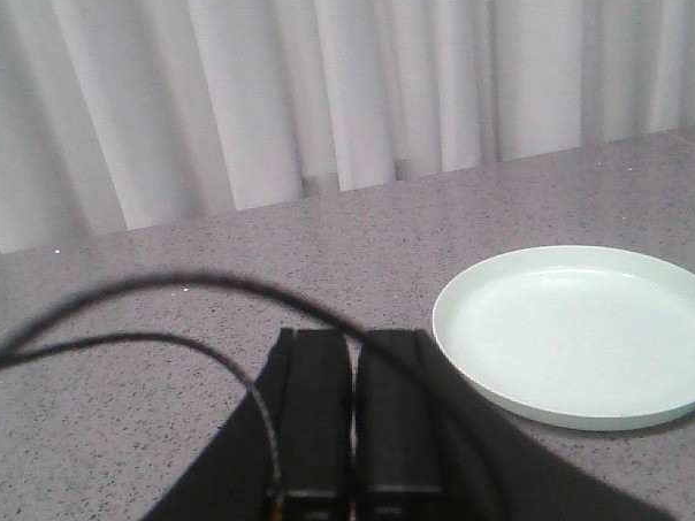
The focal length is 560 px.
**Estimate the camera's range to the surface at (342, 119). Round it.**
66 centimeters.

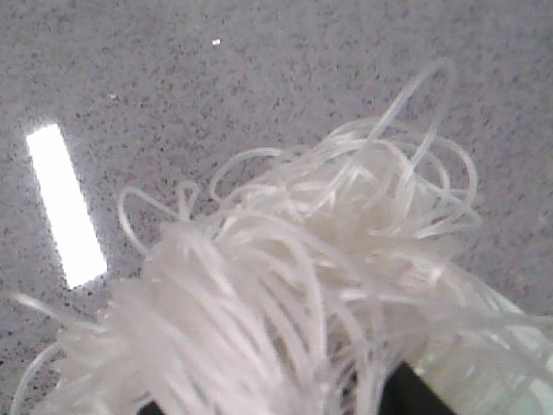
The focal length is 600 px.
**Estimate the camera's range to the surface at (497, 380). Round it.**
21 centimeters.

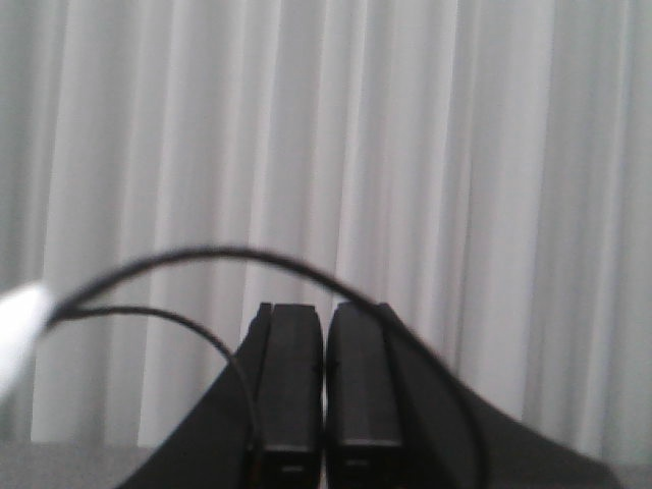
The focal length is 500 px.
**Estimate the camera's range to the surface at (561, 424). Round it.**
79 centimeters.

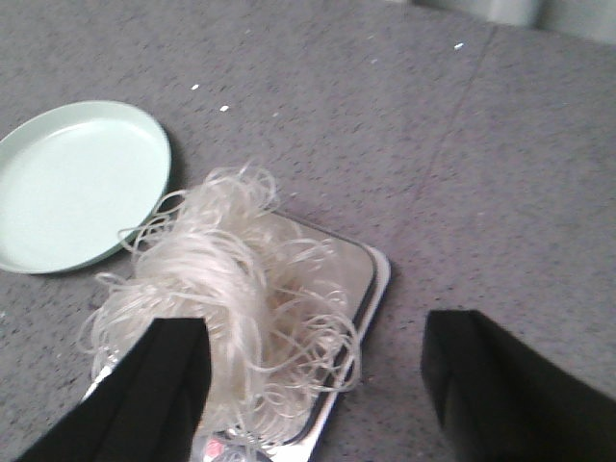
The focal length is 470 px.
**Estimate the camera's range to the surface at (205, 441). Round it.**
29 centimeters.

